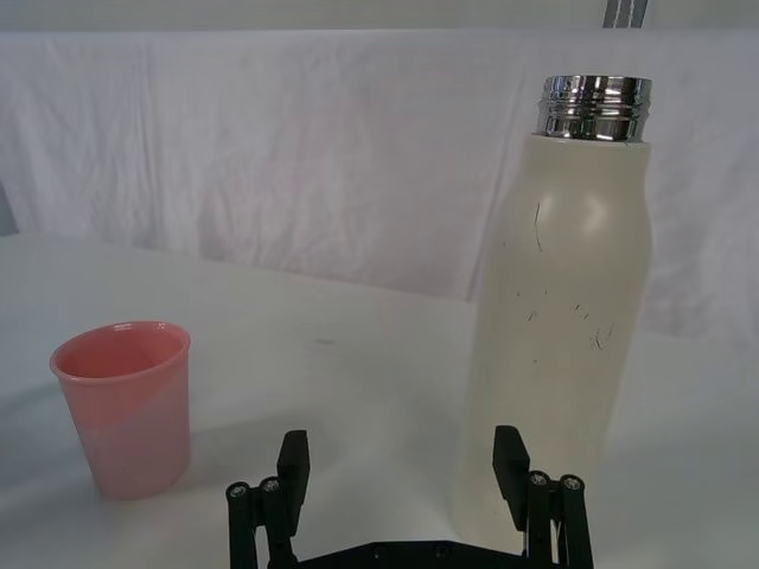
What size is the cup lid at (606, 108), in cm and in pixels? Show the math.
Actual span ≈ 3.8 cm
Edges: (540, 104), (647, 111)
Apparent span = √((647 - 540)² + (111 - 104)²) = 107 px
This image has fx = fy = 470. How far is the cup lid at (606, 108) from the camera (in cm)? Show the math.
Depth = focal length × actual span / apparent span = 470 × 3.8 / 107 = 16.7 cm
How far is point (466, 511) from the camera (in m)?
0.236
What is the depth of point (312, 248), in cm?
68.1
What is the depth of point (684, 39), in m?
0.470
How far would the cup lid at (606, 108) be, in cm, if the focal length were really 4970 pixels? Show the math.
Depth = focal length × actual span / apparent span = 4970 × 3.8 / 107 = 176.5 cm
